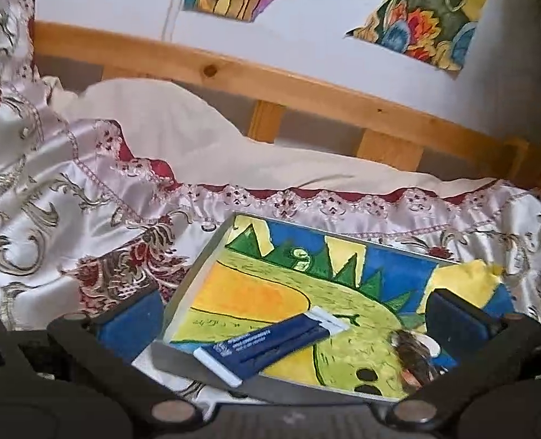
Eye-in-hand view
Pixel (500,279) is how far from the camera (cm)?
~46.6 centimeters
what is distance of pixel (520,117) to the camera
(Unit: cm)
~72.1 centimeters
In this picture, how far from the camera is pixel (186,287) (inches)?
~15.3 inches
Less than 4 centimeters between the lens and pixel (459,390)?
nope
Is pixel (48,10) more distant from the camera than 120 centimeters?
nope
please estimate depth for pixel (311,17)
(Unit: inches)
~25.1 inches
